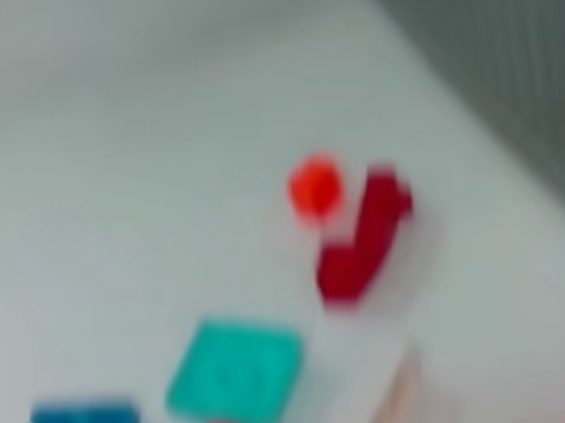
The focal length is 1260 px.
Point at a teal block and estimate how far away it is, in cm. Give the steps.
Pixel: (236, 376)
Opposite edges: (184, 361), (293, 386)
Size in the image = √((293 − 184)² + (386 − 361)²) = 112 px
True size ≈ 3.5 cm
Depth = focal length × true size / size in the image = 1260 × 3.5 / 112 = 39.4 cm
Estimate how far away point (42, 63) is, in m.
0.526
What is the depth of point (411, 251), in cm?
39.3
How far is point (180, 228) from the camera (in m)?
0.431
